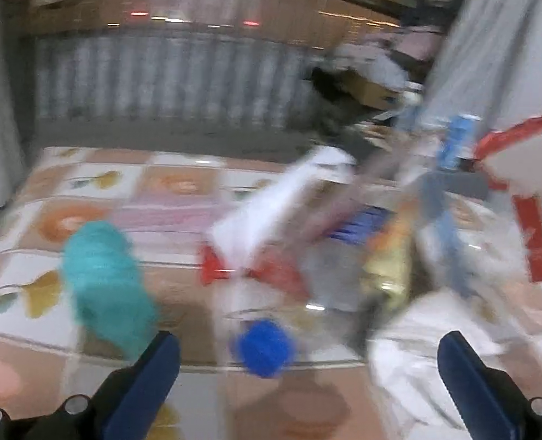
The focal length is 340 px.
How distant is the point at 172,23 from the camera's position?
5.603 feet

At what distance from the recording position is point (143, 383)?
0.259ft

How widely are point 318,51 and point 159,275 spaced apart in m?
2.092

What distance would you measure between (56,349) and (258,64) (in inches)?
81.52

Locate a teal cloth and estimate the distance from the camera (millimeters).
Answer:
(108,283), 159 millimeters

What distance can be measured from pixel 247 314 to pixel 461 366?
16.7cm

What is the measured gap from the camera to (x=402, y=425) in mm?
163

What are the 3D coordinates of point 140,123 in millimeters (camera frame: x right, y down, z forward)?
(-808, -599, 1925)

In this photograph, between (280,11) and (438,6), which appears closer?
(438,6)

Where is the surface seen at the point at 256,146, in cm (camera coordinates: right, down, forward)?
(-8.7, -41.4, 188.4)

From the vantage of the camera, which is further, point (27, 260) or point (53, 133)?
point (53, 133)

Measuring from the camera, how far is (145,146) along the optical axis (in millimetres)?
1685

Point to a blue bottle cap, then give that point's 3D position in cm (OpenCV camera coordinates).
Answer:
(264, 347), at (-0.4, 6.3, 15.9)

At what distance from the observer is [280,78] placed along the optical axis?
6.670ft

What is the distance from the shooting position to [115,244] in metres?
0.187

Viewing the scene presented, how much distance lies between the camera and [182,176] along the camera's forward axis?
1.273 ft

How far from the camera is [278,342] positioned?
6.31 inches

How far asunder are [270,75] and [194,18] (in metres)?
0.614

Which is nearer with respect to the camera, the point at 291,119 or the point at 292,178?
the point at 292,178
